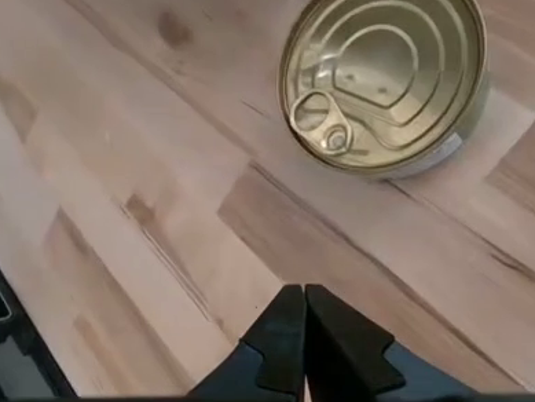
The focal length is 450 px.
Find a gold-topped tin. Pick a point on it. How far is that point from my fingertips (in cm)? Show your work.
Where the fingertips would meet: pixel (308, 302), depth ≈ 10.9 cm
Gold-topped tin: pixel (384, 72), depth ≈ 17.9 cm
Forward = object depth - fingertip depth = 17.9 - 10.9 = 7.0 cm
Right of the fingertips ≈ 3.7 cm
Down from the fingertips ≈ -8.0 cm
Straight-line distance = √(forward² + right² + down²) = √(7.0² + 3.7² + (-8.0)²) = 11.3 cm
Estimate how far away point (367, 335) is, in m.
0.077
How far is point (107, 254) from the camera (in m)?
0.309
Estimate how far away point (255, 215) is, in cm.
24.7
